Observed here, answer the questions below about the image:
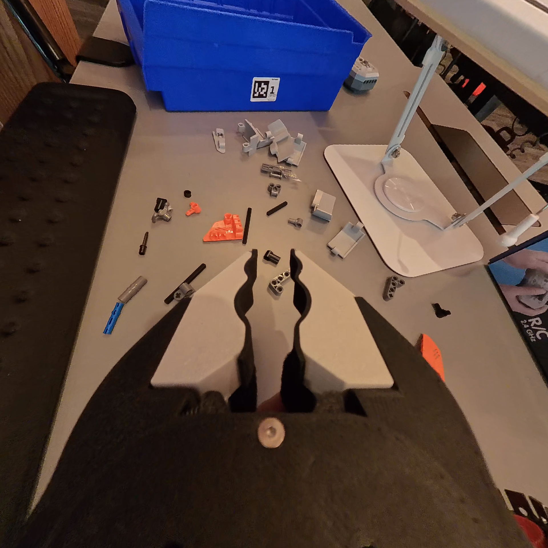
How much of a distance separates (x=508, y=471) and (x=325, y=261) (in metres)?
0.23

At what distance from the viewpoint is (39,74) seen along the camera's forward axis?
452 mm

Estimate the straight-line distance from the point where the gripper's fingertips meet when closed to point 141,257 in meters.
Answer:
0.13

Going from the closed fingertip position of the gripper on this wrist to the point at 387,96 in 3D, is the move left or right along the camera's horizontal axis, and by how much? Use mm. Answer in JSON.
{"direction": "right", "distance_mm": 234}

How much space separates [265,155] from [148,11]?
16.4 centimetres

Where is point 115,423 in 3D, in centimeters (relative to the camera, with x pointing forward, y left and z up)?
(5.4, 3.7, -3.5)

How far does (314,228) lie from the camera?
0.27 meters

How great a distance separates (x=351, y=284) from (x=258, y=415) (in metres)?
0.21

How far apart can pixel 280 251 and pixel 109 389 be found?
194 millimetres

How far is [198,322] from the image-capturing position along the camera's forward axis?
82 mm

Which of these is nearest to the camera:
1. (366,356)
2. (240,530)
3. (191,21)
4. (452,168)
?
(240,530)

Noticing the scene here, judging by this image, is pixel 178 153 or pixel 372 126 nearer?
pixel 178 153

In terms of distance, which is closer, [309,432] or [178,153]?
[309,432]

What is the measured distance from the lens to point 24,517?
119 mm

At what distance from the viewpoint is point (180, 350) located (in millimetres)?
71

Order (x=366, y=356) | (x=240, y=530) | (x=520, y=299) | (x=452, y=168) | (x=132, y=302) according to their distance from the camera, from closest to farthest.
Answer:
(x=240, y=530) → (x=366, y=356) → (x=132, y=302) → (x=520, y=299) → (x=452, y=168)

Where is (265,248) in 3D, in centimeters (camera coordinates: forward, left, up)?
(23.8, 0.9, 2.7)

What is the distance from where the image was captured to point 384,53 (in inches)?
24.49

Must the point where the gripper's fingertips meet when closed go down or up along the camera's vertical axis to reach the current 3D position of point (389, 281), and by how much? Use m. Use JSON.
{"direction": "down", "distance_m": 0.023}

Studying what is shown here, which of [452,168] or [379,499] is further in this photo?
[452,168]

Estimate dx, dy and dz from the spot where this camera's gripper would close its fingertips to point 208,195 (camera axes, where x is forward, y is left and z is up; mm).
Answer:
(101, 73, 72)

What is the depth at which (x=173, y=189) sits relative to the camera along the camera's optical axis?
246 millimetres

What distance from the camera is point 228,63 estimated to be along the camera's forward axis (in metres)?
0.28

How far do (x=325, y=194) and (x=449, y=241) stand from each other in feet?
0.57

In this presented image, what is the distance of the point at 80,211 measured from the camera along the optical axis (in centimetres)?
19.0

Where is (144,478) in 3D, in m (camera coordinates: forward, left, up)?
(0.043, 0.024, -0.038)
